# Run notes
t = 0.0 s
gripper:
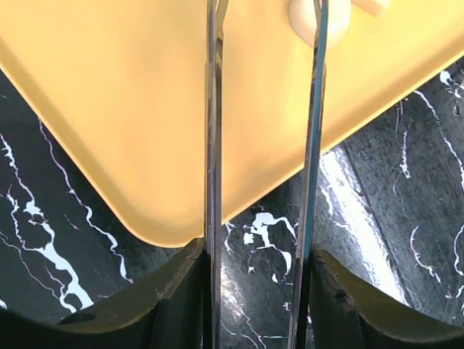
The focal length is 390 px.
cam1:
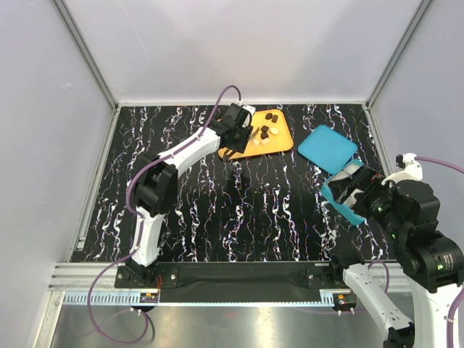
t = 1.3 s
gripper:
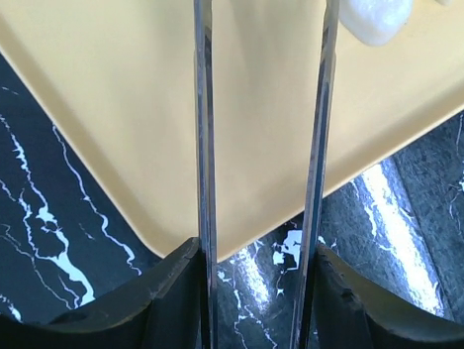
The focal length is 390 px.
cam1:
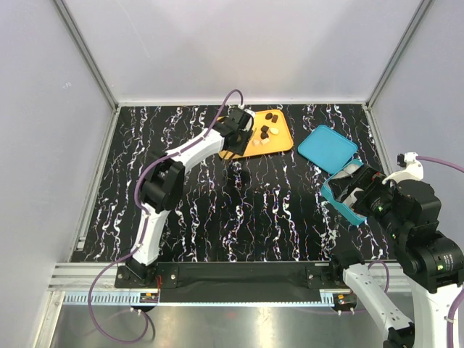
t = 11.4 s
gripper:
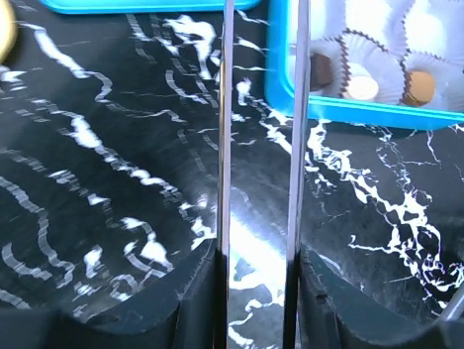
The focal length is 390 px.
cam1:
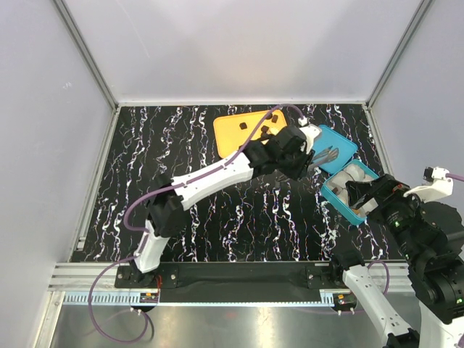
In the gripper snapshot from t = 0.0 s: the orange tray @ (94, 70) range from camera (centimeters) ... 23.2
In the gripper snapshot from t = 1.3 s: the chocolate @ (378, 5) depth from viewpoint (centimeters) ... 17.0
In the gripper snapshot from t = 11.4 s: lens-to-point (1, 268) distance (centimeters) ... 30.9
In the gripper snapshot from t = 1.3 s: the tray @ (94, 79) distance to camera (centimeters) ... 20.8
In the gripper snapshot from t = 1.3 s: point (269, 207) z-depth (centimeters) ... 20.0
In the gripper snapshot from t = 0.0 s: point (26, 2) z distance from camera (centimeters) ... 23.1
